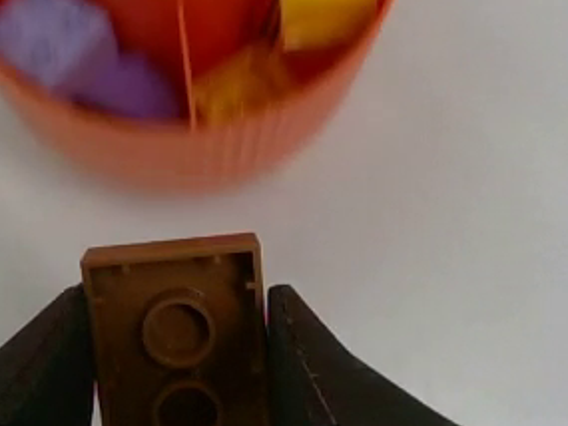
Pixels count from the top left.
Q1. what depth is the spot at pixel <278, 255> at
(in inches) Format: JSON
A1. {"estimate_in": 12.3}

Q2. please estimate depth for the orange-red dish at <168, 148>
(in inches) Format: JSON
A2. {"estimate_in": 9.2}

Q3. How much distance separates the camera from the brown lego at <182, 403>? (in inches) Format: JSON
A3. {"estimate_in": 5.7}

